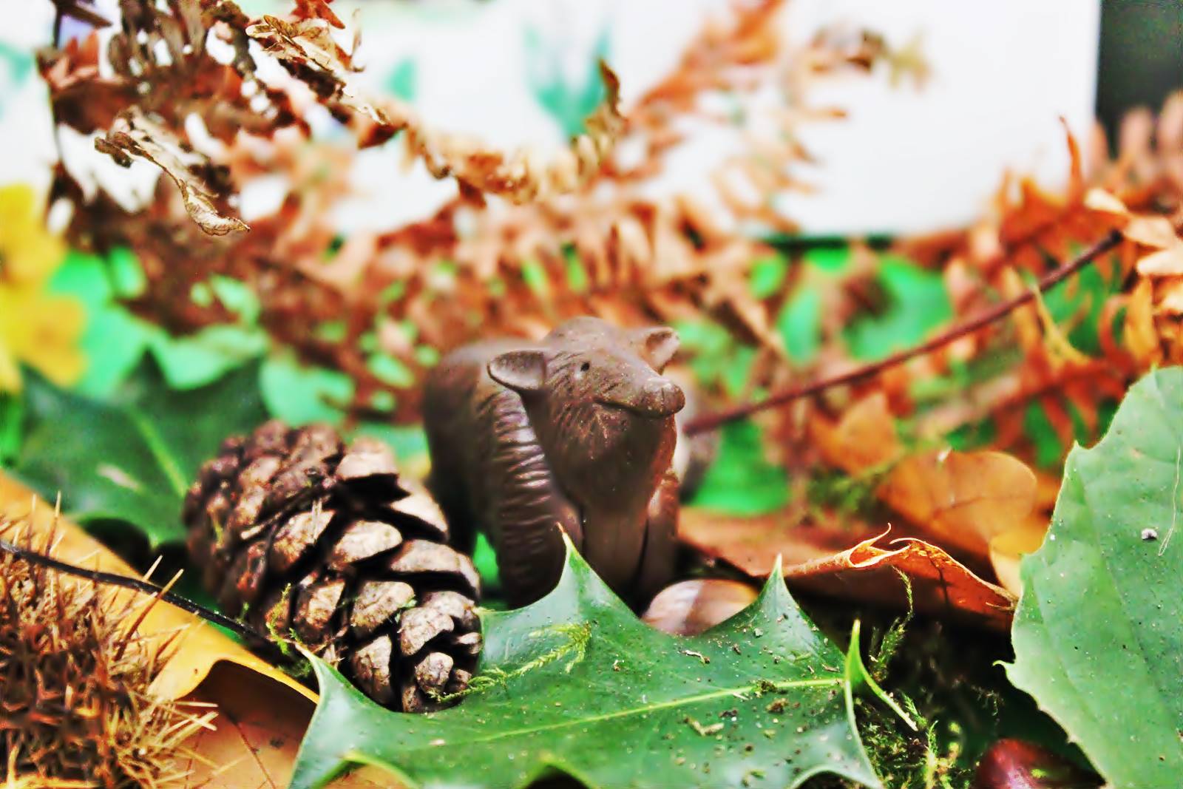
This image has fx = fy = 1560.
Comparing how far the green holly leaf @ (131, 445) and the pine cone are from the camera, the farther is the green holly leaf.
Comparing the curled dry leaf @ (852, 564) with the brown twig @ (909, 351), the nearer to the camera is the curled dry leaf.
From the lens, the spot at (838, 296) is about 35.1 cm away.
